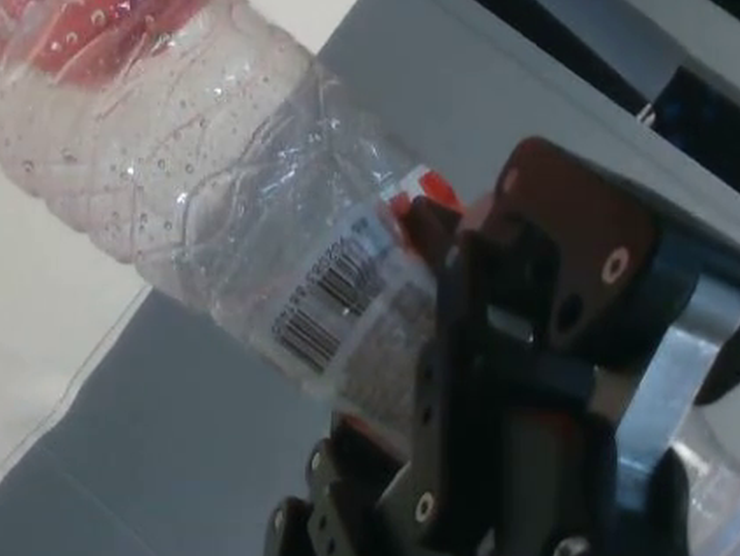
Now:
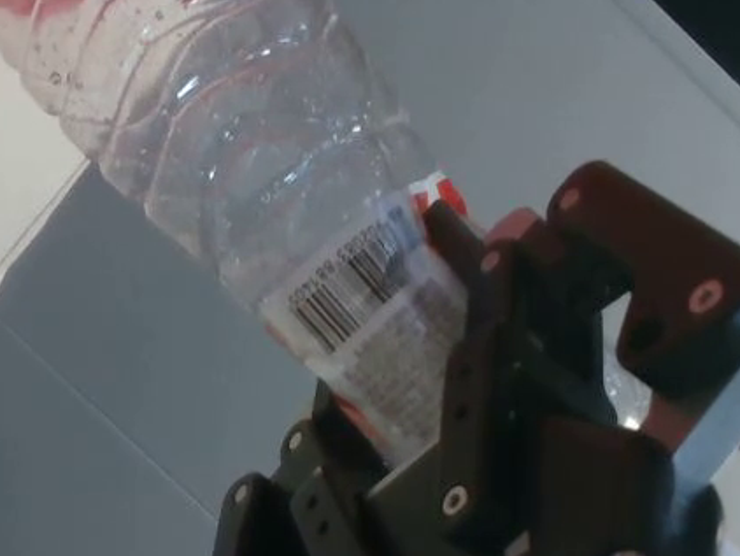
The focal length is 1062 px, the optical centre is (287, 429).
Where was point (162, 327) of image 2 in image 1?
[254, 501]
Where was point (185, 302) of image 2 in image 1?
[276, 476]
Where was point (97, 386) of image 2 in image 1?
out of view
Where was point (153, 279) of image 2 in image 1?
[246, 456]
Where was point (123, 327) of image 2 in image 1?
[218, 503]
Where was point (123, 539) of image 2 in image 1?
out of view
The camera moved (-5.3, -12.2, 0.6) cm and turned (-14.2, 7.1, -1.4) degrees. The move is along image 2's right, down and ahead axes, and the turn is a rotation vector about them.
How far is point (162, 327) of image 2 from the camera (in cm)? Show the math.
Same point in image 1: (254, 501)
Lens distortion: small
Without the rotation = (254, 501) rotated by (14.2, -7.1, 1.4) degrees = (120, 232)
Shift in y = 232 − 327 = -95 px
Pixels from centre = 232 − 429 = -197 px
Depth = (focal length × move down − pixels from centre × move ahead) ÷ shift = (1062 × (-12.2) − (-197) × 0.6) ÷ (-95) = (-12956.4 − (-118.2)) ÷ (-95) = -12838.2 ÷ (-95) = 135.1 cm
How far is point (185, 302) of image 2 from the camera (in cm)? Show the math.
Same point in image 1: (276, 476)
Lens distortion: small
Without the rotation = (276, 476) rotated by (14.2, -7.1, 1.4) degrees = (143, 207)
Shift in y = 207 − 302 = -95 px
Pixels from centre = 207 − 429 = -222 px
Depth = (focal length × move down − pixels from centre × move ahead) ÷ shift = (1062 × (-12.2) − (-222) × 0.6) ÷ (-95) = (-12956.4 − (-133.2)) ÷ (-95) = -12823.2 ÷ (-95) = 135.0 cm
